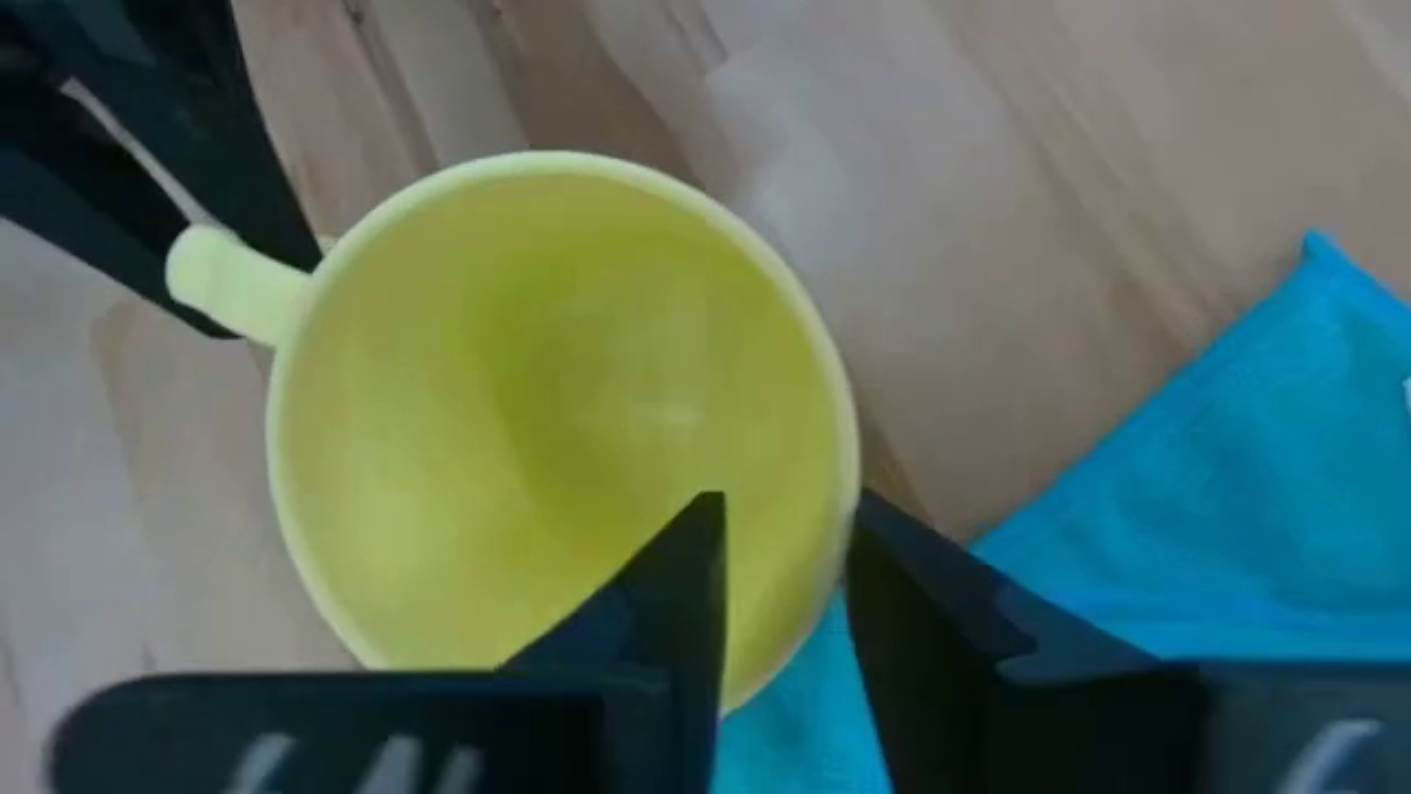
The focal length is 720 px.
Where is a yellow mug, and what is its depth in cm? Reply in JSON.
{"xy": [561, 365], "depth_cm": 14.3}
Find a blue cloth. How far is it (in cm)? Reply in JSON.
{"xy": [1218, 539], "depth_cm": 14.9}
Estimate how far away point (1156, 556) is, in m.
0.152
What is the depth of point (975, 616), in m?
0.067
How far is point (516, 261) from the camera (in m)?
0.120
